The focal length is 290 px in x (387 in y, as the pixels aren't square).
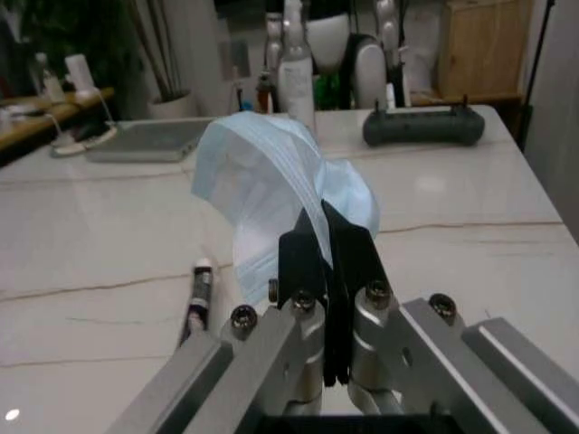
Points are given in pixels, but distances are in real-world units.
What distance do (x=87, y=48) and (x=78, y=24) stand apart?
0.139 meters

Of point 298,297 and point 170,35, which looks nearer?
point 298,297

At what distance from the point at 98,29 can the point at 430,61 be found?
2.708 m

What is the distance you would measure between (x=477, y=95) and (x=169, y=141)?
188.1cm

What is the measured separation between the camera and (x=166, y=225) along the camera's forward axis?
19.82 inches

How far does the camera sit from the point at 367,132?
59.2 centimetres

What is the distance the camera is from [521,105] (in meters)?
1.746

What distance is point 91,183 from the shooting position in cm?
68.7

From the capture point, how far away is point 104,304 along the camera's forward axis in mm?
386

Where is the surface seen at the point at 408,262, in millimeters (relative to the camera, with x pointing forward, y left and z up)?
(360, -149, -41)

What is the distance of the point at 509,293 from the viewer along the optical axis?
1.002 feet

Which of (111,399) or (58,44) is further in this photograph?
(58,44)

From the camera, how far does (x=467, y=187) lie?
452 millimetres

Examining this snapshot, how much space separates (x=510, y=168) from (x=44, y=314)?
0.711m

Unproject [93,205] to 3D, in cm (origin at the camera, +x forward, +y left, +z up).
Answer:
(60.1, 40.1, 1.9)

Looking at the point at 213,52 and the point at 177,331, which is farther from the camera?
the point at 213,52

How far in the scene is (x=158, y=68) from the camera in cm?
264.8
